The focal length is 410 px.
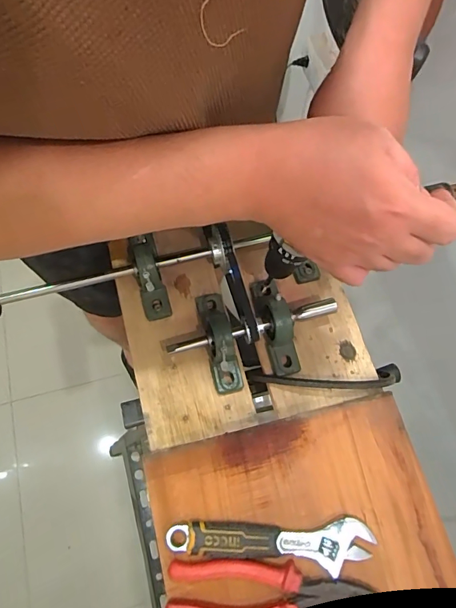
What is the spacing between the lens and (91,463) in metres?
1.23

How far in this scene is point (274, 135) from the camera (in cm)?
25.9

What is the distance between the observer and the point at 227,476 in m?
0.44

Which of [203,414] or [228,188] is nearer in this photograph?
[228,188]

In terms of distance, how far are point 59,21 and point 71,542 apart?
1282 mm

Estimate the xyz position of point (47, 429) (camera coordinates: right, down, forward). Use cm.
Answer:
(-52.5, 36.5, 120.6)

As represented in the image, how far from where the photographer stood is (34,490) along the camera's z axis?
114.7cm

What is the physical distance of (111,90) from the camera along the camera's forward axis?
0.693 ft

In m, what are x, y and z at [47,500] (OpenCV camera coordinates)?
(-0.501, 0.546, 1.147)

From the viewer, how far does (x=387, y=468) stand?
1.468 feet

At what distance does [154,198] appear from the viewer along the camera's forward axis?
0.878ft

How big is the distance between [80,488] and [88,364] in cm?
35.5

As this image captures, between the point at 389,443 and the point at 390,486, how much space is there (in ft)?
0.14

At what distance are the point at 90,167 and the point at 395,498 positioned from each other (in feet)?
1.41

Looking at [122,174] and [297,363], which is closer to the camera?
[122,174]

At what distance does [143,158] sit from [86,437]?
45.24 inches

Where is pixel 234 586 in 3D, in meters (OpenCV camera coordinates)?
(0.006, 0.279, 0.409)

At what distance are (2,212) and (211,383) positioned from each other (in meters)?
0.31

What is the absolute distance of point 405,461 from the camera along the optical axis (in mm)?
449

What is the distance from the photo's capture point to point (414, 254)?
29.9 centimetres

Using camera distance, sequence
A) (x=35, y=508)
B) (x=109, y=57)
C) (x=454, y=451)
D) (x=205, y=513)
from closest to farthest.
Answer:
(x=109, y=57) → (x=205, y=513) → (x=454, y=451) → (x=35, y=508)

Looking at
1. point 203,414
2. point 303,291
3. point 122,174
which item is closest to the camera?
point 122,174
